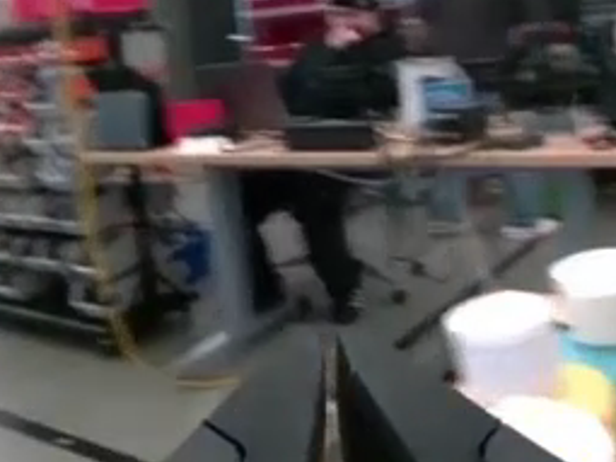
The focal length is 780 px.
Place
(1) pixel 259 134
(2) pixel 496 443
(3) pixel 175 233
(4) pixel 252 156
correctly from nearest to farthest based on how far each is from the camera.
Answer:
(2) pixel 496 443 < (4) pixel 252 156 < (1) pixel 259 134 < (3) pixel 175 233

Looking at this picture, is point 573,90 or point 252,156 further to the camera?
point 252,156

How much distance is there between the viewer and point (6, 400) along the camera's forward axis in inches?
100.43

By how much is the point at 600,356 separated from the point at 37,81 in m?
2.794

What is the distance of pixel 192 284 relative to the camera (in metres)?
3.191

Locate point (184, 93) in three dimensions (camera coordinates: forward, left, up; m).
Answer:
(2.753, 0.442, 0.488)

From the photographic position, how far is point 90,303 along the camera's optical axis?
2830mm

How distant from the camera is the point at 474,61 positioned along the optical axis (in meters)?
2.254

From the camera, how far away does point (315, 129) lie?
218.9 cm

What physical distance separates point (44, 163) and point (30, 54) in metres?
0.393

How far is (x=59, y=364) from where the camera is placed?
9.252ft

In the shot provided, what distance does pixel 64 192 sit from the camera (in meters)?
2.801

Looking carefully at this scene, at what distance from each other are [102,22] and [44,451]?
1.431 metres

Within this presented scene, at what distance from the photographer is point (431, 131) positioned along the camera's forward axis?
204.5 centimetres

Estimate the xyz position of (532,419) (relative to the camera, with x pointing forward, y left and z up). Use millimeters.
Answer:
(157, -44, -37)

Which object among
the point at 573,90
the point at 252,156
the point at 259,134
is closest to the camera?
the point at 573,90

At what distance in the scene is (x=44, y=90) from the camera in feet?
8.932

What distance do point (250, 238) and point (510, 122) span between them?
3.723 feet

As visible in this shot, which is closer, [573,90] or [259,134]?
[573,90]

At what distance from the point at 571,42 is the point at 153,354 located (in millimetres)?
1780

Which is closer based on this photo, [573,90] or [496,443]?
[496,443]

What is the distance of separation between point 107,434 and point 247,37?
3.284 m

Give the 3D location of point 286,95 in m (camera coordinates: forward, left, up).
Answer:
(2.717, 0.081, 0.469)
